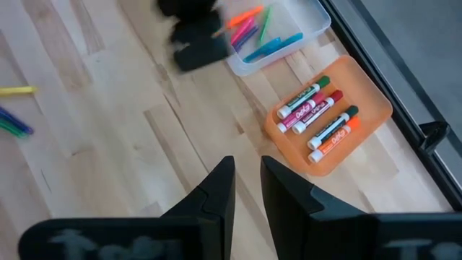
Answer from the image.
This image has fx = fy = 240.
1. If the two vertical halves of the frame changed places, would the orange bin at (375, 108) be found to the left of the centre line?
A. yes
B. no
A.
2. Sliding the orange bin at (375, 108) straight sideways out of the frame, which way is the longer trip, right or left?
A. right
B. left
B.
